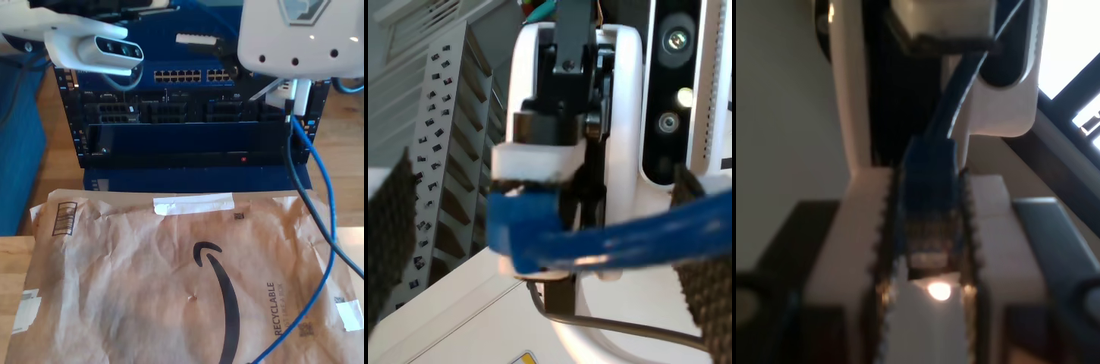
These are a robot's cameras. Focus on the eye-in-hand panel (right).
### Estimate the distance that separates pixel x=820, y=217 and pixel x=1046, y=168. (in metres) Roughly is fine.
2.24 metres.

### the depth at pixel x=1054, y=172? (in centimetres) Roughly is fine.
220 centimetres.

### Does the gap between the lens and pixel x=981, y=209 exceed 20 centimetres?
No.

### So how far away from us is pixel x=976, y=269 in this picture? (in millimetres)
64 millimetres.

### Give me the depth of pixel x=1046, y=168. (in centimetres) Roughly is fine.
223 centimetres.

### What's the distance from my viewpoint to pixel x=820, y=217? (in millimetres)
85 millimetres.

